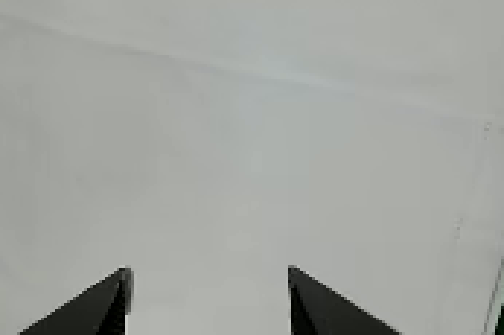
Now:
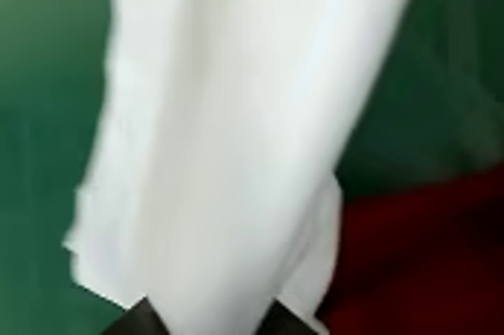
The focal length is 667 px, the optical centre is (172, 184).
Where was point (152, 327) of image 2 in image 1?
on the gripper
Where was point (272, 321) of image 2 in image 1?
on the gripper
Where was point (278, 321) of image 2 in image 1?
on the gripper
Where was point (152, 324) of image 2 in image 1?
on the gripper
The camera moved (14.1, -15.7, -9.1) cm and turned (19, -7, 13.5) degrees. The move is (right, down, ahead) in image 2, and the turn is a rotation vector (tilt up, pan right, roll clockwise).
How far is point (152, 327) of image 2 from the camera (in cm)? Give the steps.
Match in image 1: it moves with the camera, so can't triangulate
Estimated depth: about 13.0 cm
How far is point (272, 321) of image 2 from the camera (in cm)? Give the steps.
Match in image 1: it moves with the camera, so can't triangulate
Estimated depth: about 13.1 cm
